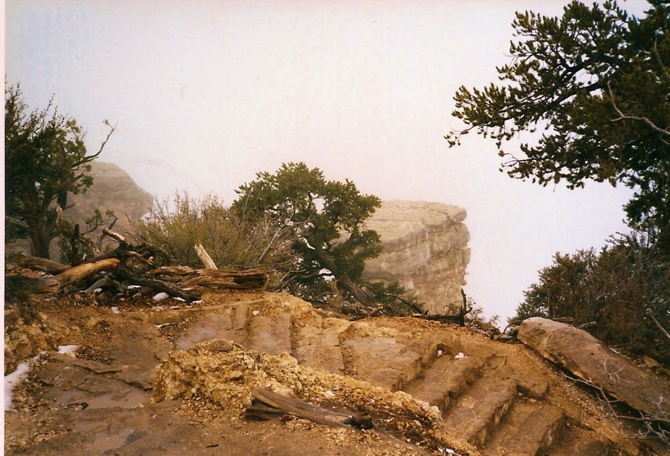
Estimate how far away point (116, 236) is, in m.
4.87
